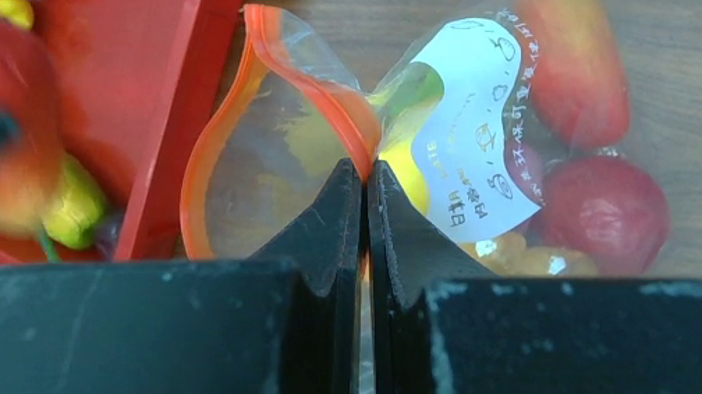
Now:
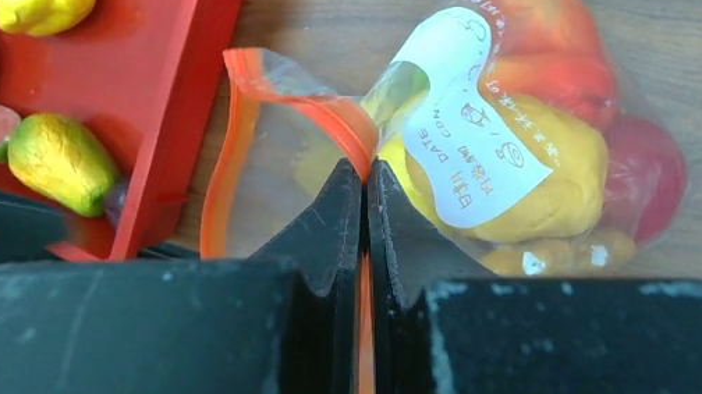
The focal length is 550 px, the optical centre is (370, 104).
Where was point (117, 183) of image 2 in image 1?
[107, 214]
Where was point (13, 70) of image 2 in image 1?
out of view
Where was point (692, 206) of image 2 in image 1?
[701, 236]
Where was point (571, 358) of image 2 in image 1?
on the gripper
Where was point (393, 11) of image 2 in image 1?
[395, 36]
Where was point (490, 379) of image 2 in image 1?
on the gripper
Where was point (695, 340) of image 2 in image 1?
on the gripper
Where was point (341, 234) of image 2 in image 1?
on the gripper
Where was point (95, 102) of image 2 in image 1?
[81, 126]
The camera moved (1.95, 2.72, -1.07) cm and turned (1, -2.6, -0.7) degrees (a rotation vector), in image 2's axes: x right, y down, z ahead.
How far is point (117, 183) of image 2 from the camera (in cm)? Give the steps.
Match in image 1: (107, 214)
Lens distortion: small
Corrected for the turn = (107, 214) rotated by (-1, 2.6, 0.7) degrees = (135, 219)
Disparity in y = 219 − 183 = 36 px
Pixels from centre = 219 − 104 = 115 px
Depth = (focal length × move down − pixels from centre × move ahead) ÷ disparity = (550 × 2.72 − 115 × (-1.07)) ÷ 36 = (1496 − (-123.05)) ÷ 36 = 1619.05 ÷ 36 = 45.0 cm
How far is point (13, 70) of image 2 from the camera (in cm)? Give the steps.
Match in image 1: out of view, so can't triangulate
Depth by eye ≈ 54.5 cm
